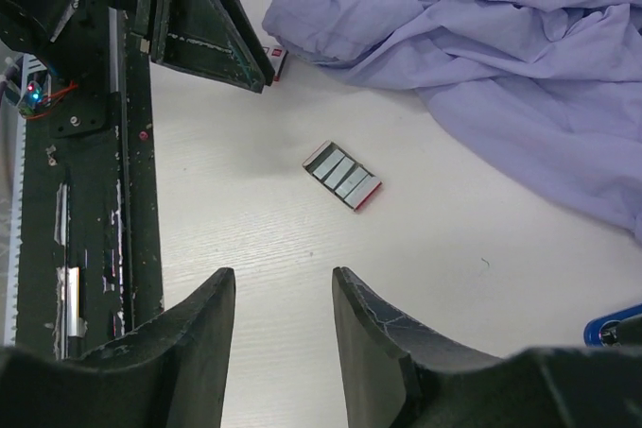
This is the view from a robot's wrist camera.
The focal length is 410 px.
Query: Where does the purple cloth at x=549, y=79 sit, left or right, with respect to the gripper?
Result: right
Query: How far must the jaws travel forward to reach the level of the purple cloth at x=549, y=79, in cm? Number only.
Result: 27.2
